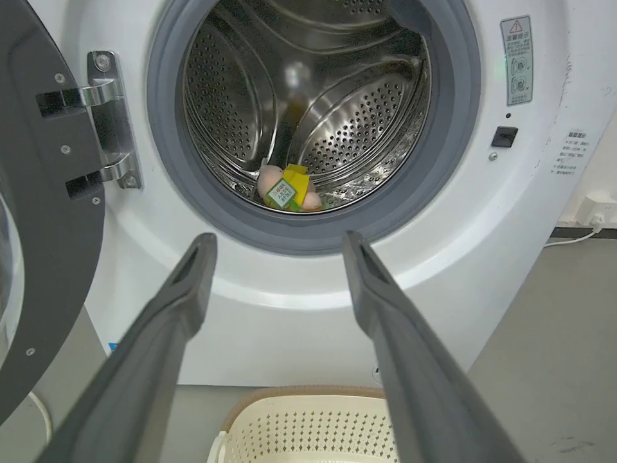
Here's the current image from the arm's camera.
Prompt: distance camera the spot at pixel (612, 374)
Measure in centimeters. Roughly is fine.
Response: Roughly 67 centimeters.

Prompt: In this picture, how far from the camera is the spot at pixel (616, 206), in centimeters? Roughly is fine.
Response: Roughly 102 centimeters.

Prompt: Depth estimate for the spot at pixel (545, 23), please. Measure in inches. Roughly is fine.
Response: Roughly 11 inches.

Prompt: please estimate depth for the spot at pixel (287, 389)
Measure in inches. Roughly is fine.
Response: Roughly 17 inches.

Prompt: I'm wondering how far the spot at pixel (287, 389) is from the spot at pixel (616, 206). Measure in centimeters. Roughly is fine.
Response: Roughly 120 centimeters.

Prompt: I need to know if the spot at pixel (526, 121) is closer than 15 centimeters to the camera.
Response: No.

